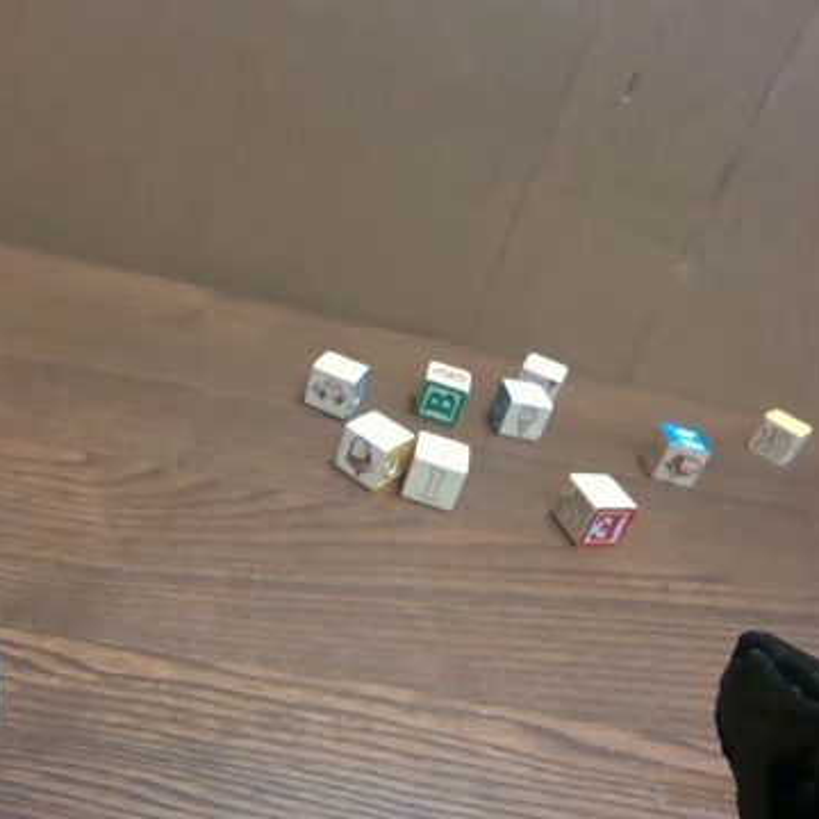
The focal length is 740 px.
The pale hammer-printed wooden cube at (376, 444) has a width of 0.040 m.
